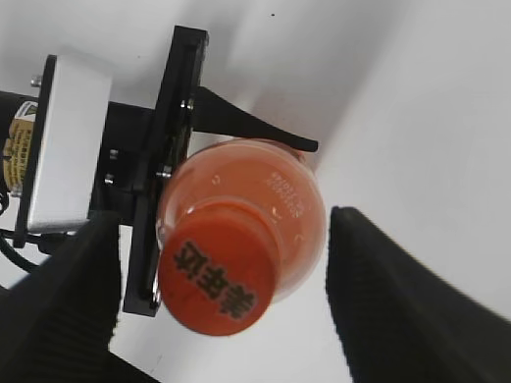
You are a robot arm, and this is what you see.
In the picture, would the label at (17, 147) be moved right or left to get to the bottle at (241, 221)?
right
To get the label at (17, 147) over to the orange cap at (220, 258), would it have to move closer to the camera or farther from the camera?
closer
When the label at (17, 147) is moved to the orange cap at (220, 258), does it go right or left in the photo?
right
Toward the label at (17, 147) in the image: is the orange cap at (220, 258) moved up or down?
up
